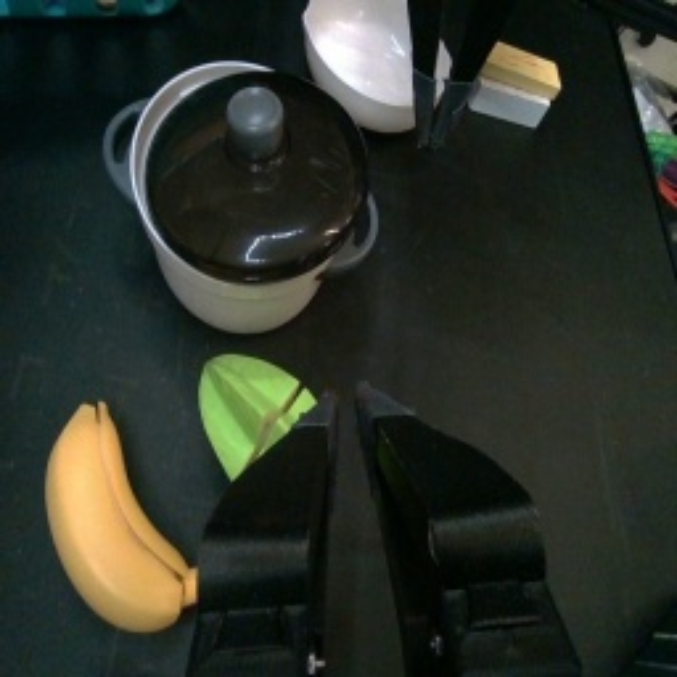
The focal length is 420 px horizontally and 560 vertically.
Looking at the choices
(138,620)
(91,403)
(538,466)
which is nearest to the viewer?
(138,620)

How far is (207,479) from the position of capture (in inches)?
8.52

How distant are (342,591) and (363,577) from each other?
0.01m

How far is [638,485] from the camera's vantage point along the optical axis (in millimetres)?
281

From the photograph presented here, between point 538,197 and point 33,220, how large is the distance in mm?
365

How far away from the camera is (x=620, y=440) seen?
0.29 meters

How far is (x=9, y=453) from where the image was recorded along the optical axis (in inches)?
7.85

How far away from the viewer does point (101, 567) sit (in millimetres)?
167

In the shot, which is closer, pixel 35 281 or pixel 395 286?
pixel 35 281

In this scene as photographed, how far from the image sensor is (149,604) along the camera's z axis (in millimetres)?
170

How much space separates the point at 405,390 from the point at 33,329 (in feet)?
0.69

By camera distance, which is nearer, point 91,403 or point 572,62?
point 91,403

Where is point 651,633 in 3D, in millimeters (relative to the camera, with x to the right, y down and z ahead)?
(189, 133, 249)

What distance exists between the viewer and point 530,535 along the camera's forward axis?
71 millimetres

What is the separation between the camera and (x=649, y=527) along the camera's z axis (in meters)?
0.27

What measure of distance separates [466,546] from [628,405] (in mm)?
298

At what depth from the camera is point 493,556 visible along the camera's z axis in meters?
0.07

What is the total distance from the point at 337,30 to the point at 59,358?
274 millimetres

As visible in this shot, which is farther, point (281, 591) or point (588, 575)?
point (588, 575)

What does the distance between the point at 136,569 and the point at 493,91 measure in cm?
36.8

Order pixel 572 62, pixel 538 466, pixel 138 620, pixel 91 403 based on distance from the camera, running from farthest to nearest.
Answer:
pixel 572 62
pixel 538 466
pixel 91 403
pixel 138 620

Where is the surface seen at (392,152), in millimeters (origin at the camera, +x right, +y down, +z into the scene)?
(41, -112, 325)

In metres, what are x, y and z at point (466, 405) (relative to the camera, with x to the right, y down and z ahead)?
(0.082, 0.031, 0.268)
